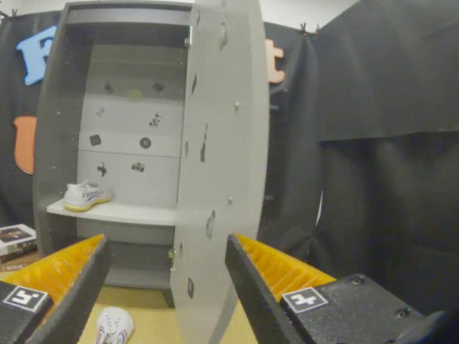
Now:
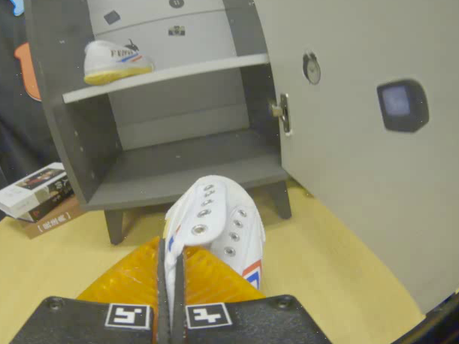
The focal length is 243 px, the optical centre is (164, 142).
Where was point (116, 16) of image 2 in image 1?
[98, 140]
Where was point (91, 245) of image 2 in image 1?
hidden
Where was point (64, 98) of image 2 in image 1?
[46, 208]
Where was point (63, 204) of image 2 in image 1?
[23, 257]
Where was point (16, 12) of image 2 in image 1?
[27, 81]
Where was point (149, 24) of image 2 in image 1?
[120, 155]
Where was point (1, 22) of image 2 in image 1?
[12, 84]
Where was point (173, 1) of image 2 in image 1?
[143, 141]
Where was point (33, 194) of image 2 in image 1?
[5, 246]
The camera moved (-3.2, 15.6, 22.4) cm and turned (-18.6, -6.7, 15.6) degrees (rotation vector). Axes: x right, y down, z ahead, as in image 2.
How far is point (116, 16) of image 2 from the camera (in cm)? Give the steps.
Match in image 1: (98, 140)
Lens distortion: too large to triangulate
Depth by eye ≈ 53.3 cm
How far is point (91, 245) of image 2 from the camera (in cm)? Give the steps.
Match in image 1: hidden, so can't triangulate
Depth by eye ≈ 45.9 cm
